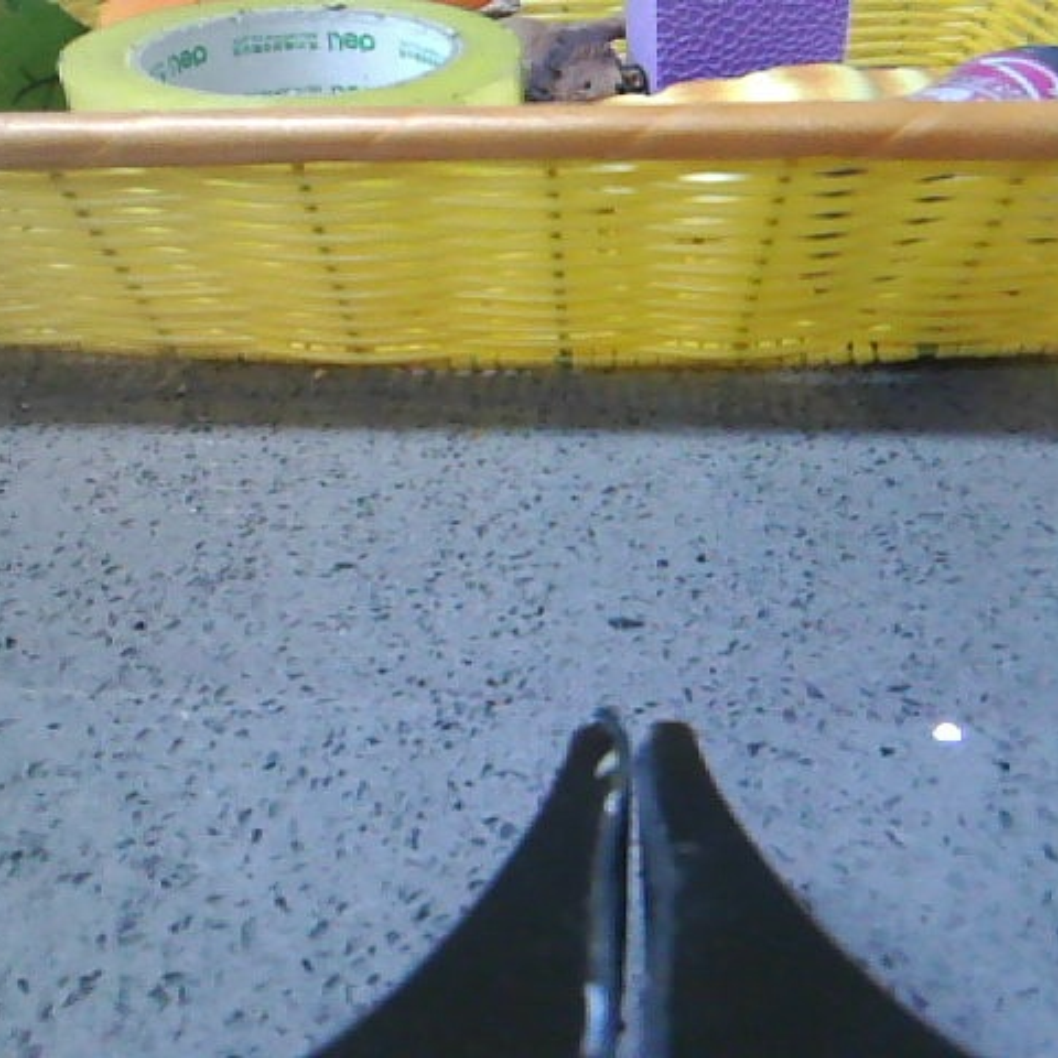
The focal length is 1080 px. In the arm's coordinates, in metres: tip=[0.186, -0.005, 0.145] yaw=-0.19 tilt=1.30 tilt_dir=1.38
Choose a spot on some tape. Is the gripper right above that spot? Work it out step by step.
Tape: pixel (294, 54)
Where the gripper would land: (642, 987)
Error right in the image ~ -0.089 m
Error up in the image ~ 0.251 m
Image right, in the arm's axes = (cos(yaw), sin(yaw)) = (cos(-0.19), sin(-0.19)) = (0.982, -0.189)
Image up, in the arm's axes = (-sin(yaw), cos(yaw)) = (0.189, 0.982)
Move = error right * image right + error up * image up = -0.089 * (0.982, -0.189) + 0.251 * (0.189, 0.982) = (-0.040, 0.263) m
Goal = tip + move = (0.186, -0.005) + (-0.040, 0.263) = (0.146, 0.258) m
Length of the move = sqrt((-0.040)**2 + 0.263**2) = 0.266 m
Lined up (within 0.02 m)? 0.266 >= 0.02, so no
